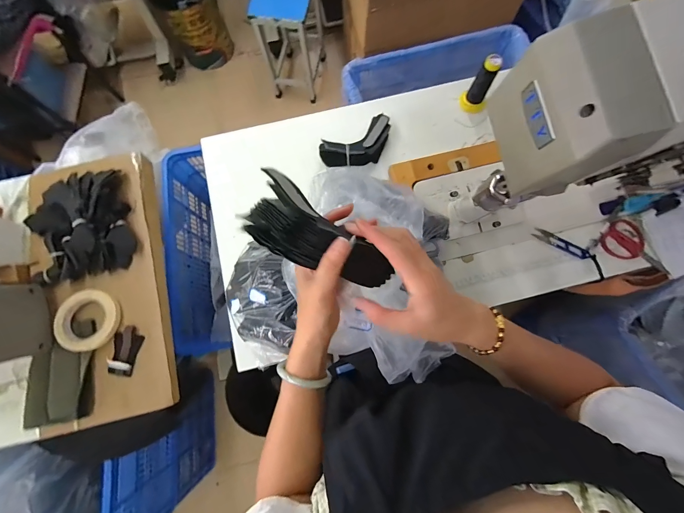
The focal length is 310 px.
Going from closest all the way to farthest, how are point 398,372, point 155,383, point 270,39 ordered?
point 398,372, point 155,383, point 270,39

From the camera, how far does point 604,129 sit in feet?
0.801

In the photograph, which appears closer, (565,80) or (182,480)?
(565,80)

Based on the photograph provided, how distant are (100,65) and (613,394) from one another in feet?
7.164

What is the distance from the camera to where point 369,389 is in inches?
17.14

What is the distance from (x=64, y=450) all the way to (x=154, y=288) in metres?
0.356

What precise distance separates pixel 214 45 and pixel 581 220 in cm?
172.4

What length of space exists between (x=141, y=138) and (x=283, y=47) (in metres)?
1.010

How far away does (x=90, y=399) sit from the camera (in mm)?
564

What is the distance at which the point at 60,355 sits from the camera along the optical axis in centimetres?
57.3

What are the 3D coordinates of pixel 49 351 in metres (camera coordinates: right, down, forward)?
(-0.545, 0.176, 0.571)

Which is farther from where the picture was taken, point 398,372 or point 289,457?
point 398,372

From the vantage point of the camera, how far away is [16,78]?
41.66 inches

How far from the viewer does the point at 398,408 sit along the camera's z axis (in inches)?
11.57

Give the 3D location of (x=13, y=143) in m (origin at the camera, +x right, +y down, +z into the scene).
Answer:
(-1.420, -0.488, 1.328)

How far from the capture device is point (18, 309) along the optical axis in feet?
1.783

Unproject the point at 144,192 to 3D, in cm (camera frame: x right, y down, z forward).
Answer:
(-43.1, -14.0, 66.9)

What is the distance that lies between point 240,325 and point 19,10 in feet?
4.799

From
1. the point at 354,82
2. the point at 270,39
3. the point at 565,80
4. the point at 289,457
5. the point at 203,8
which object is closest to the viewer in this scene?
the point at 565,80

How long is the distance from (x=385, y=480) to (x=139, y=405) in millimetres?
530

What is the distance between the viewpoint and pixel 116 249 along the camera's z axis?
0.608 metres

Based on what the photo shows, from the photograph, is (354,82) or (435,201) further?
(354,82)

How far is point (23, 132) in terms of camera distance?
118.5 centimetres
